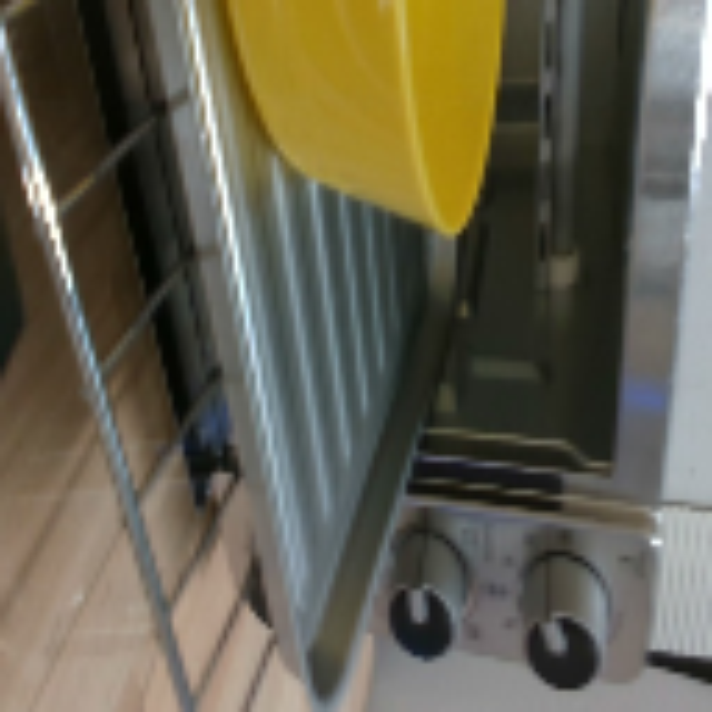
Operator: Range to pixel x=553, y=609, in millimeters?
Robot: 278 millimeters
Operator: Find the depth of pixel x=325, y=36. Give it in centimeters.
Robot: 14.2 centimeters
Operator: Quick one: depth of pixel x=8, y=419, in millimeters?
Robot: 225 millimeters
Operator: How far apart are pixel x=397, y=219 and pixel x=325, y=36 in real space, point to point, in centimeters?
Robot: 15.0 centimeters
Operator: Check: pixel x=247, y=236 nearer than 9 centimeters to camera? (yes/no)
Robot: no
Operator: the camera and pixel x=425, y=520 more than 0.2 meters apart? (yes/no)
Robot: yes
